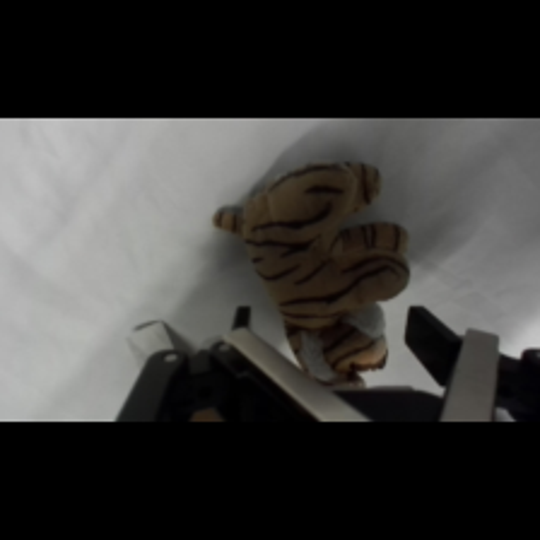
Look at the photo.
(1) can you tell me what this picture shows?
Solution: a tan plush tiger with dark stripes is lying on a pale, cloth-like surface, with a gripper's open jaws reaching in from the bottom.
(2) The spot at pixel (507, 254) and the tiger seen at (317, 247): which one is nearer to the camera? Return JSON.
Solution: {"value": "tiger seen at (317, 247)"}
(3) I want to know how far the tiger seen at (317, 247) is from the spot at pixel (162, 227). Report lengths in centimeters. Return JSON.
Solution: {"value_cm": 10.9}
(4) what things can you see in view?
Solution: a striped plush tiger, gripper jaws, a whitish surface
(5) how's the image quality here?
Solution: it's a bit blurry and dim, with soft shadows and a brighter patch near the right edge.
